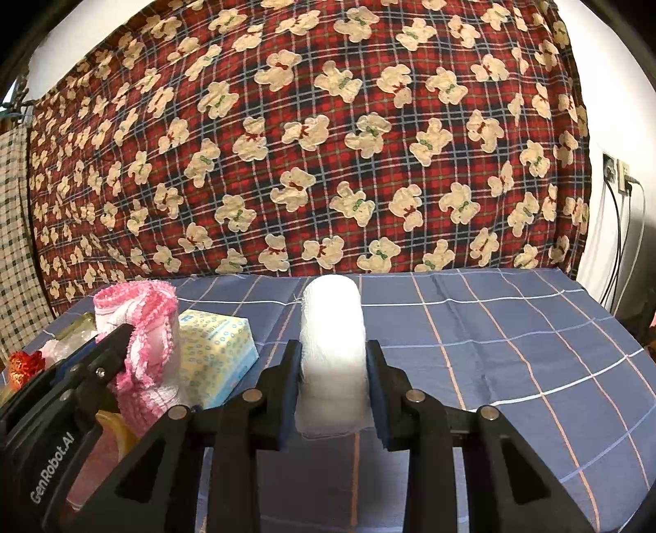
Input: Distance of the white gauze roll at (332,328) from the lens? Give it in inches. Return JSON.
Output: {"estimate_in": 4}
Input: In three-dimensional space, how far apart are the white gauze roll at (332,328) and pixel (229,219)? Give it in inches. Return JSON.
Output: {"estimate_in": 15}
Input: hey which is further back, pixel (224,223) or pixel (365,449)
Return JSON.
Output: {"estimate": "pixel (224,223)"}
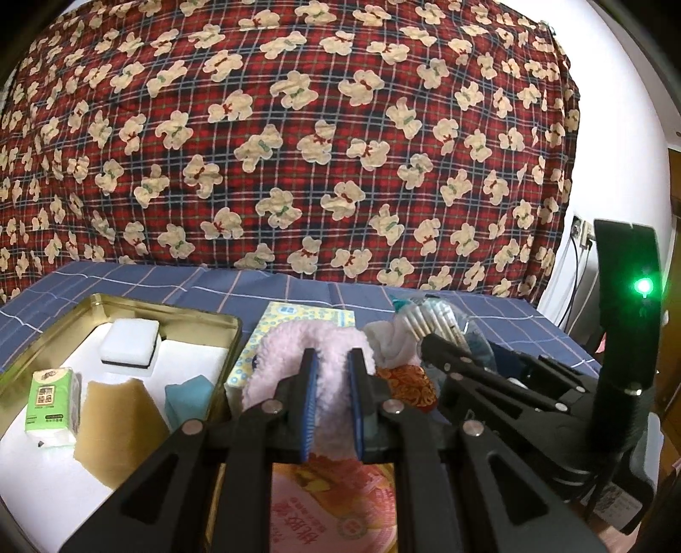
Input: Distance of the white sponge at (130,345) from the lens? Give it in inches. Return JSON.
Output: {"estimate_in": 7}
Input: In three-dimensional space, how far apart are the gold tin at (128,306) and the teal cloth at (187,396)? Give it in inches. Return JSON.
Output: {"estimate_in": 6}
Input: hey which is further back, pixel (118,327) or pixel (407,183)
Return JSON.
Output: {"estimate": "pixel (407,183)"}
